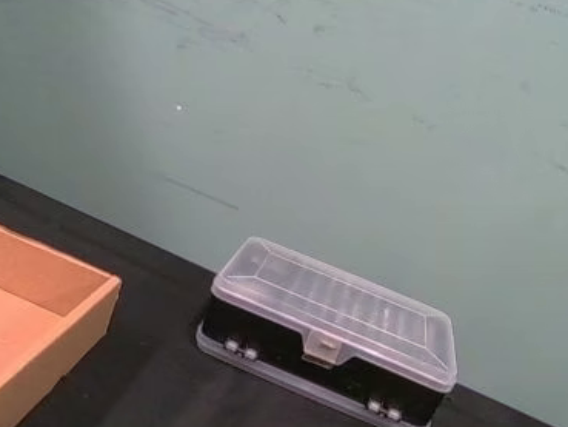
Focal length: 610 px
**Question:** Is the gap between the camera and the point at x=424, y=91 smaller than 100 cm? Return JSON.
**Answer:** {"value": true}

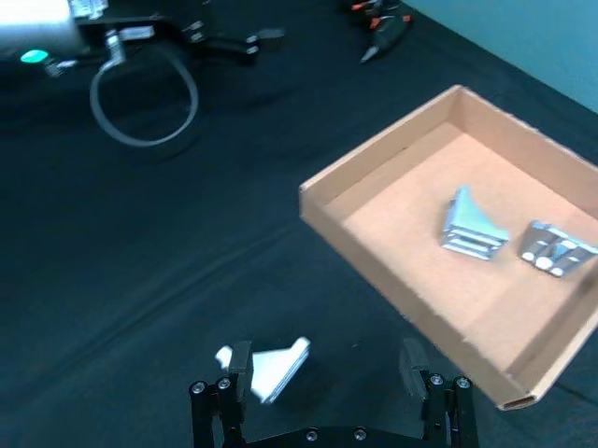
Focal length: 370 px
**Question:** Is the gap between the camera and the point at x=181, y=118 smaller than 17 cm? Return JSON.
**Answer:** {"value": false}

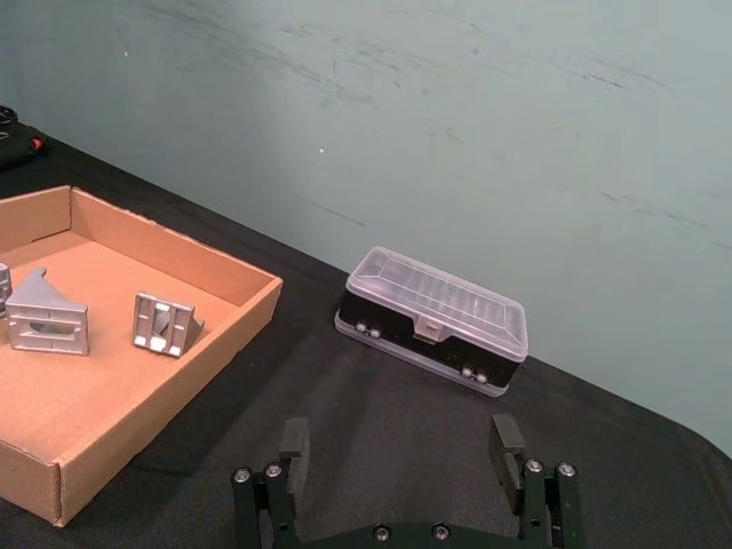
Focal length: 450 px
**Question:** Is the gap between the camera and the point at x=361, y=183 smaller than 100 cm? Return JSON.
**Answer:** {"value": true}

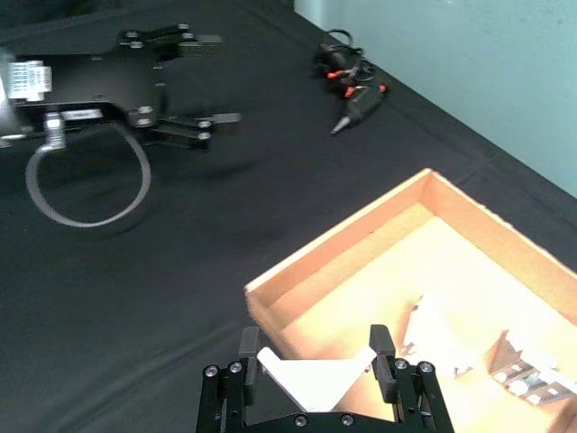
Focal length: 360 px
**Question:** Is the gap between the camera and the point at x=125, y=200 smaller than 77 cm? Return JSON.
**Answer:** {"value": true}

